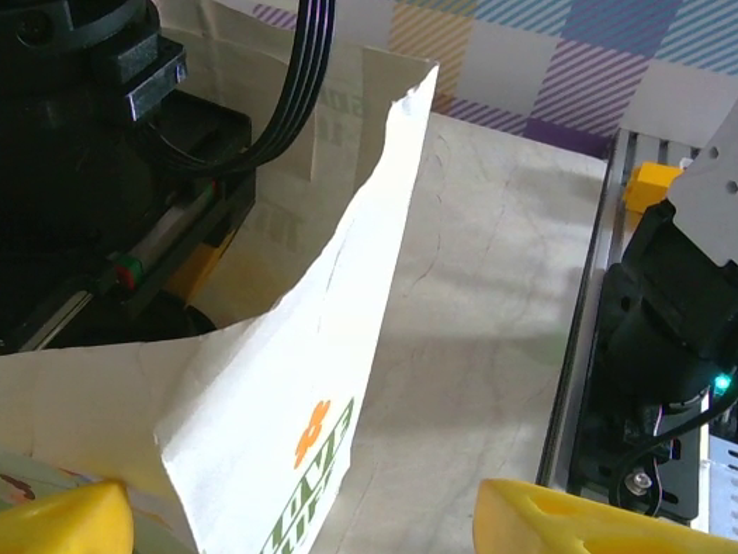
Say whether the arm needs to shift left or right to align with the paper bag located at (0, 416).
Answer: Left.
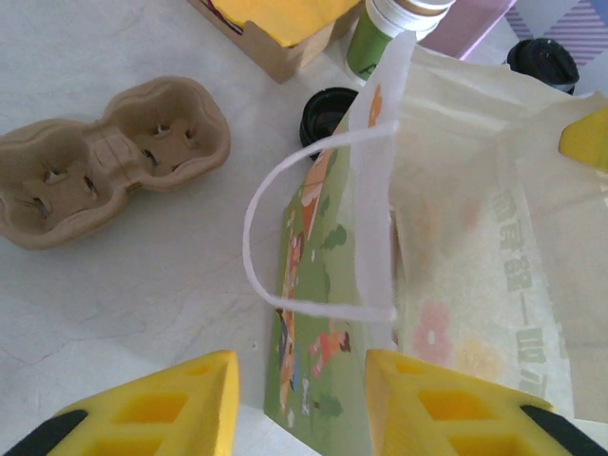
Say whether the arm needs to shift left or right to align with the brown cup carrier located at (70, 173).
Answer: Left.
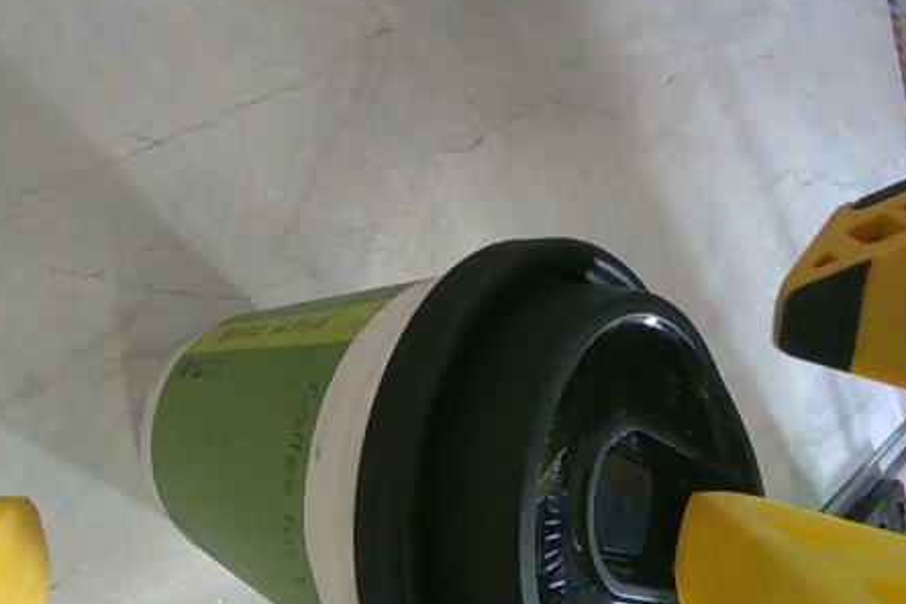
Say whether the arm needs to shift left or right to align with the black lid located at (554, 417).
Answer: Right.
